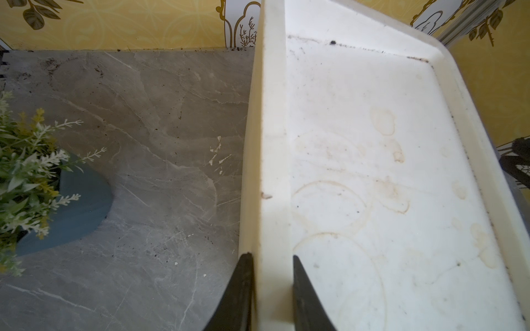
**Question:** How far across, left or right, is the potted plant from the jaws?
A: left: 216 mm
B: right: 216 mm
**Answer:** A

**Question:** What is the projected distance from the fingertips to the potted plant along the approach direction?
A: 92 mm
B: 152 mm
C: 56 mm
D: 251 mm
**Answer:** A

